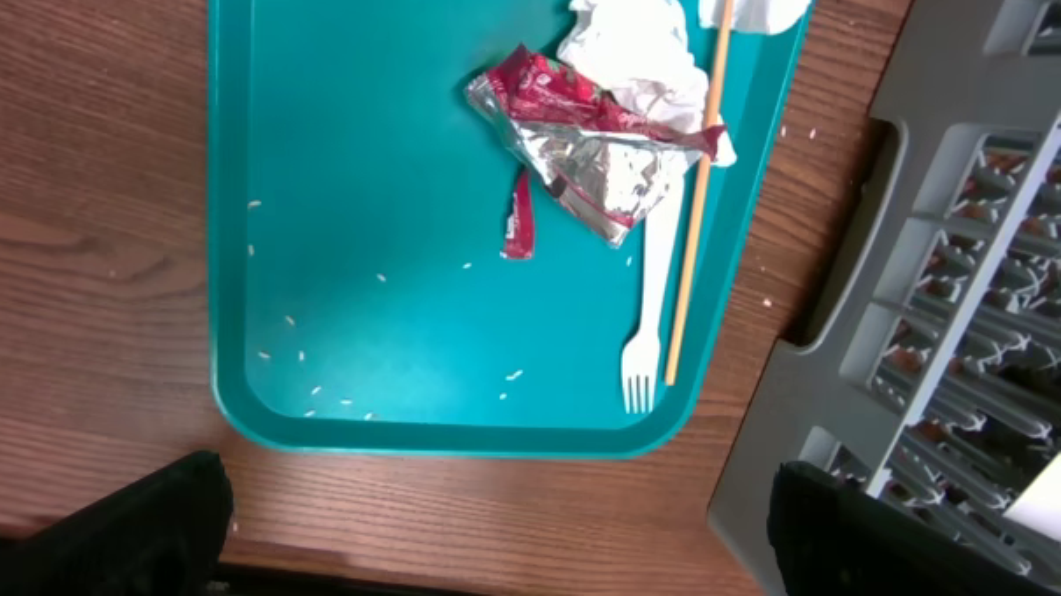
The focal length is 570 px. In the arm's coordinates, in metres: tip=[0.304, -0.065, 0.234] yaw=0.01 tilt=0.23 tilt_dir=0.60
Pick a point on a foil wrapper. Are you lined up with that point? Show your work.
Foil wrapper: at (607, 156)
Where the gripper would land: (418, 206)
Offset right in the image ≈ 0.095 m
Offset up in the image ≈ 0.030 m
Image right, in the arm's axes = (cos(yaw), sin(yaw)) = (cos(0.01), sin(0.01)) = (1.000, 0.010)
Image up, in the arm's axes = (-sin(yaw), cos(yaw)) = (-0.010, 1.000)
Move = offset right × image right + offset up × image up = 0.095 × (1.000, 0.010) + 0.030 × (-0.010, 1.000) = (0.095, 0.031) m
Target = tip + move = (0.304, -0.065) + (0.095, 0.031) = (0.399, -0.034) m
Distance to move = √(0.095² + 0.031²) = 0.100 m
Lined up (within 0.02 m)? 0.100 ≥ 0.02, so no
